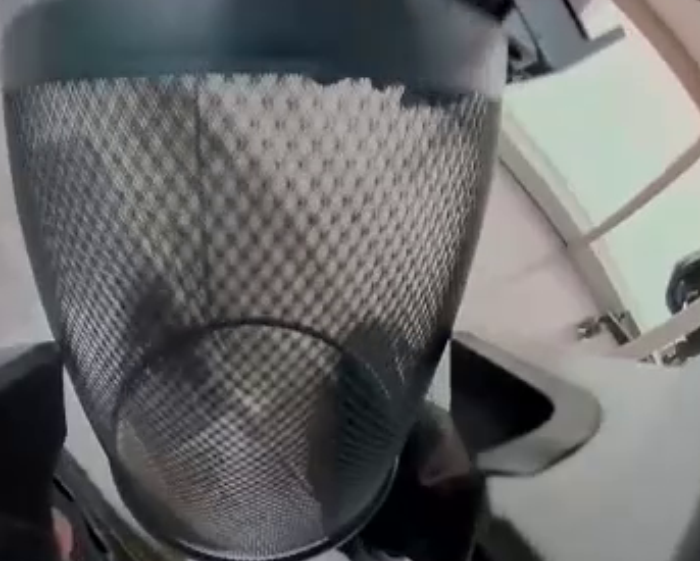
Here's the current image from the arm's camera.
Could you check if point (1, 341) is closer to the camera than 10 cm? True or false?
false
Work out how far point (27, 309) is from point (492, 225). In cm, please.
96.3 cm
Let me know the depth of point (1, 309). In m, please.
0.187 m
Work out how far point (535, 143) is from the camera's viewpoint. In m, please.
1.278 m
